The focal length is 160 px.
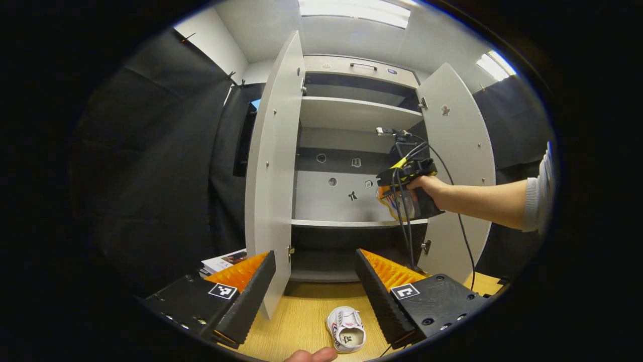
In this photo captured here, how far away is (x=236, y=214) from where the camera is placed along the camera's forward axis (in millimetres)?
807

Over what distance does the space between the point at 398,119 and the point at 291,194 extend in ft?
1.670

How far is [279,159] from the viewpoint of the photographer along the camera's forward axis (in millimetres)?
282

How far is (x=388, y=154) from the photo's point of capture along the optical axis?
2.220ft

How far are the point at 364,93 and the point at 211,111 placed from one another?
0.864 metres

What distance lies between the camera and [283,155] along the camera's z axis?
12.15 inches

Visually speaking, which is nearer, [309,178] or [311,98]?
[311,98]

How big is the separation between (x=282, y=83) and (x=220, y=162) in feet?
2.558

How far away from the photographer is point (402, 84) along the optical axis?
0.461m

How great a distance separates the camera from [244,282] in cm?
8.3

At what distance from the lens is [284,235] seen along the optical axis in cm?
33.9

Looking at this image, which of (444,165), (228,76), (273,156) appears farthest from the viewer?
(228,76)

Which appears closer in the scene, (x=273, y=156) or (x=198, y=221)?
(x=273, y=156)

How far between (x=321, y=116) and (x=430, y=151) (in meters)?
0.433

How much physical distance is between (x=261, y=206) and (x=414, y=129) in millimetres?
638

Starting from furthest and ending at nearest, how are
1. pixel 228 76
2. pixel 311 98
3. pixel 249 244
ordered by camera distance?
pixel 228 76 → pixel 311 98 → pixel 249 244

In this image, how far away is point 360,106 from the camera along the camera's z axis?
484mm

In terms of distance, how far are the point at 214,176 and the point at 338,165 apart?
0.705 meters

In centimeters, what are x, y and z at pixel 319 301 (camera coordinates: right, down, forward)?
(-0.2, 42.3, 37.5)

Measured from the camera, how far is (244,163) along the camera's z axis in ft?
0.699

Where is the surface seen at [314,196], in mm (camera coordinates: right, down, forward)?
(-24, 67, 676)

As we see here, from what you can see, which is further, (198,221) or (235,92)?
(235,92)

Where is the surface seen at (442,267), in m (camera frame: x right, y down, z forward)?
(0.342, 0.270, 0.289)
